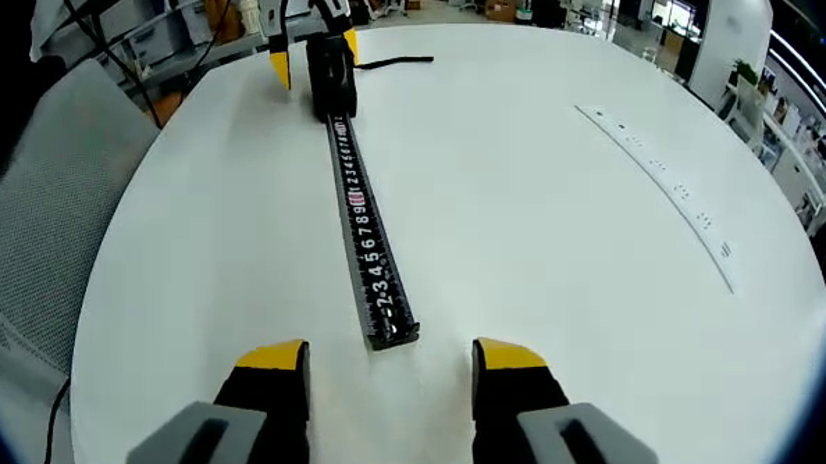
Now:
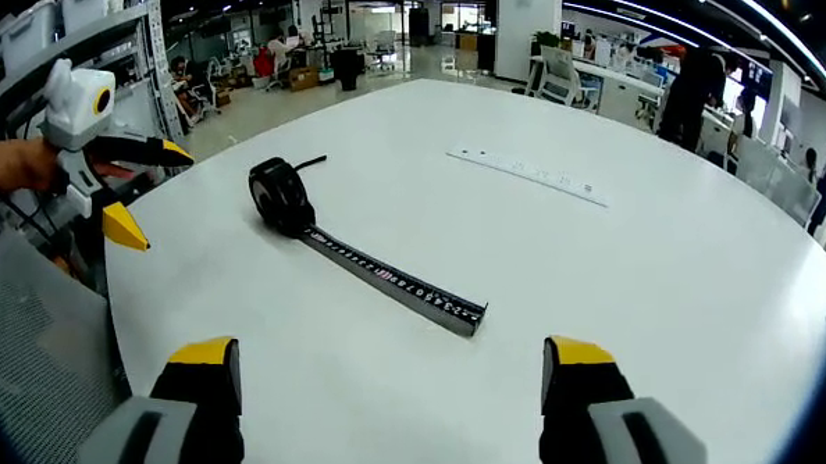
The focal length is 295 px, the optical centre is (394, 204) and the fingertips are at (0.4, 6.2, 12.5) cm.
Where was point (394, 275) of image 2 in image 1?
[366, 205]
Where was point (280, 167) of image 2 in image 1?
[333, 39]
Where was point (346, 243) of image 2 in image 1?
[360, 148]
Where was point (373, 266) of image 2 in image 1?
[357, 182]
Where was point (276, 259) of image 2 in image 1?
[290, 136]
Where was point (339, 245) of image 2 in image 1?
[352, 145]
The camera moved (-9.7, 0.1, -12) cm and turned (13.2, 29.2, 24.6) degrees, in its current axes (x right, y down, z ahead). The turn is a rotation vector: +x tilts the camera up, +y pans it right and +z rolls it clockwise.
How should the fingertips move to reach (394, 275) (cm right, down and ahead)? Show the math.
Match in image 1: (366, 205)
Lens distortion: small
With the camera's turn undone = (366, 205) rotated by (-13.2, -29.2, -24.6) degrees = (212, 334)
Disparity in x = 212 - 394 = -182 px
Pixels from centre = 212 - 394 = -182 px
Depth = (focal length * move right - pixels from centre * move ahead) / disparity = (295 * (-9.7) - (-182) * (-12)) / (-182) = (-2861.5 - 2184) / (-182) = -5045.5 / (-182) = 27.7 cm
Right of the camera ≈ -0.1 cm
Down from the camera ≈ 6.9 cm
From the fingertips = (right, down, depth) - fingertips = (-0.1, 6.9, 27.7) - (0.4, 6.2, 12.5) = (-0.5, 0.7, 15.2) cm
Between the fingers? no
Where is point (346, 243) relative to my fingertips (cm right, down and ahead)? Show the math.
Match in image 1: (360, 148)
Lens distortion: small
With the camera's turn undone = (360, 148) rotated by (-13.2, -29.2, -24.6) degrees = (177, 272)
Disparity in x = 177 - 346 = -169 px
Pixels from centre = 177 - 394 = -217 px
Depth = (focal length * move right - pixels from centre * move ahead) / disparity = (295 * (-9.7) - (-217) * (-12)) / (-169) = (-2861.5 - 2604) / (-169) = -5465.5 / (-169) = 32.3 cm
Right of the camera = (x - centre x) * depth / focal length = (346 - 394) * 32.3 / 295 = -5.3 cm
Down from the camera = (y - centre y) * depth / focal length = (243 - 204) * 32.3 / 295 = 4.3 cm
From the fingertips = (right, down, depth) - fingertips = (-5.3, 4.3, 32.3) - (0.4, 6.2, 12.5) = (-5.7, -1.9, 19.8) cm
Between the fingers? no
